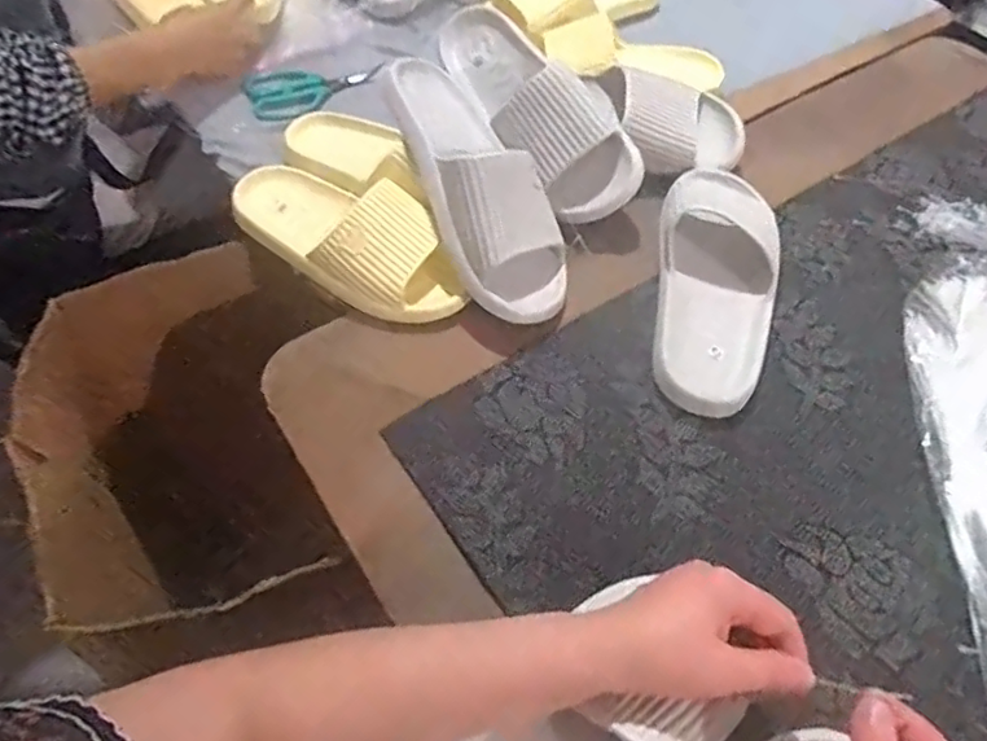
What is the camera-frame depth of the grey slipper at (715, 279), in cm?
65.3
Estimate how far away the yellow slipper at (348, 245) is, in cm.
65.1
